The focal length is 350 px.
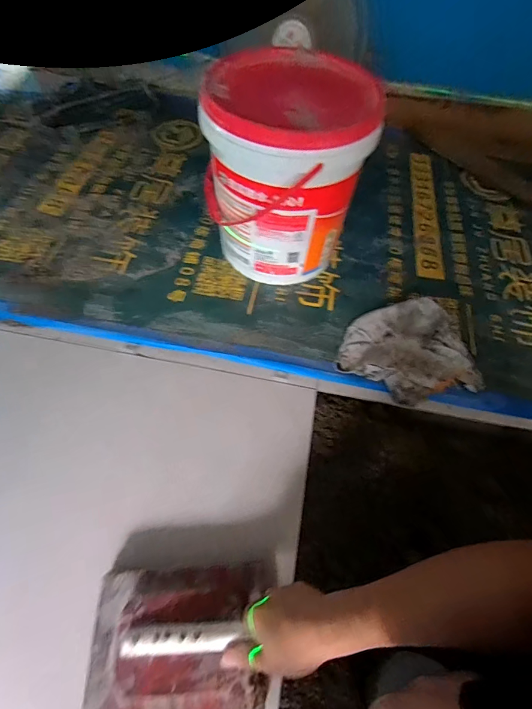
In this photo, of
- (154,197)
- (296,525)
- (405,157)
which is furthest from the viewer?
(405,157)

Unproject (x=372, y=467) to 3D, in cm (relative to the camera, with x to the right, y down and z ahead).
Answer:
(18.8, 19.9, 61.1)

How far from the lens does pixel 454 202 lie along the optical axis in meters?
0.98

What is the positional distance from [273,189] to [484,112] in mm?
1016

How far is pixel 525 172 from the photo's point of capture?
3.826 ft

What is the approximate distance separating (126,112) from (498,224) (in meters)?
1.19

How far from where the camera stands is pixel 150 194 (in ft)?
3.11

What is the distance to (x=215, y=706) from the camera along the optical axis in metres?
0.42

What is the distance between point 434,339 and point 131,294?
663 mm

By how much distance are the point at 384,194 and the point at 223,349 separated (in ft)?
2.13

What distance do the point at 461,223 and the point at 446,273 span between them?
222mm

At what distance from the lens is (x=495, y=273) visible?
872mm

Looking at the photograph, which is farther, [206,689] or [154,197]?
[154,197]

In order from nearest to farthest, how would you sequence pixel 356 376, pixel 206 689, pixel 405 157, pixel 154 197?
pixel 206 689 → pixel 356 376 → pixel 154 197 → pixel 405 157

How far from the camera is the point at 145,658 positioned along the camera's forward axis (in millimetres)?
420

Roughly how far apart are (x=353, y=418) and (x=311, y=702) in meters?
0.41

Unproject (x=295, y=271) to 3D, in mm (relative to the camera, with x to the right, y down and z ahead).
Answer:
(66, -187, 784)

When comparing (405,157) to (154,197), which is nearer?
(154,197)

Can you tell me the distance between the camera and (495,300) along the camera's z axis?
781 millimetres

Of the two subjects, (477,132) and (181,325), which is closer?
(181,325)

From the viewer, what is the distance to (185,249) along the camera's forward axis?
0.85 m

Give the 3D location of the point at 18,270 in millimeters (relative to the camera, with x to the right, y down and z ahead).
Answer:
(-570, -194, 799)

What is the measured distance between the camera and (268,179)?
58.6 cm
